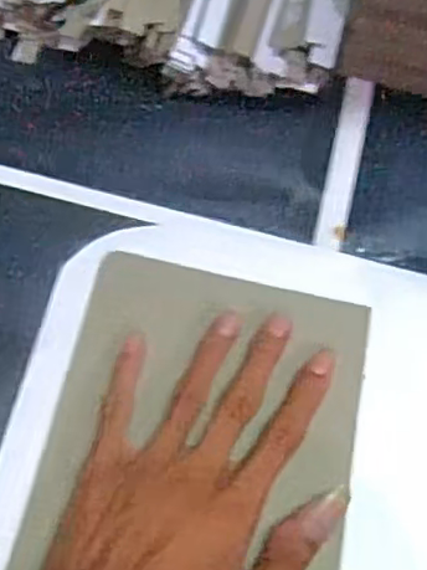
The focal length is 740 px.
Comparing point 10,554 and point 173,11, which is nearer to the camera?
point 10,554

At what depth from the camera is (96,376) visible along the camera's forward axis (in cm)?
37.5

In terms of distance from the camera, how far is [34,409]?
36.8cm

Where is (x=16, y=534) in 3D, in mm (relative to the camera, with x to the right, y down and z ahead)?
(-90, 113, 347)

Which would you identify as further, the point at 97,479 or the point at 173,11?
the point at 173,11

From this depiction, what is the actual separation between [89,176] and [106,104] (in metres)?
0.045

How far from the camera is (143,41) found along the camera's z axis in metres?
0.403

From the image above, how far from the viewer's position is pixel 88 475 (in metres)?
0.348

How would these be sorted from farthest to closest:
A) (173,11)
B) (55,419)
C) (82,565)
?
(173,11), (55,419), (82,565)

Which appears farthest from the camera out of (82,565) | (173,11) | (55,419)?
(173,11)

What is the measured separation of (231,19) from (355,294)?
0.166 m

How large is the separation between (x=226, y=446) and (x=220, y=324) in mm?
61

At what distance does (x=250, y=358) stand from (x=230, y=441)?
1.67 inches

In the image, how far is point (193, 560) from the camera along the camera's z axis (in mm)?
327

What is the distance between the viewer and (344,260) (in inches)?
15.96

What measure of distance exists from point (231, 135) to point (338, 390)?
0.165m

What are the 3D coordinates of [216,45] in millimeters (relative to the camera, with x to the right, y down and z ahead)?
(2, -132, 401)

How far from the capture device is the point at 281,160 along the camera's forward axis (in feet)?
1.441

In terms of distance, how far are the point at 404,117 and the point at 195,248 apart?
0.155m

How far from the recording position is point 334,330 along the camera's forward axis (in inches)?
15.31

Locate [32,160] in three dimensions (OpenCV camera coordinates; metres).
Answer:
(-0.109, -0.075, 0.441)

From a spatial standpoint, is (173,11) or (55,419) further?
(173,11)

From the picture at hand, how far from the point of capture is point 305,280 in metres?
0.396
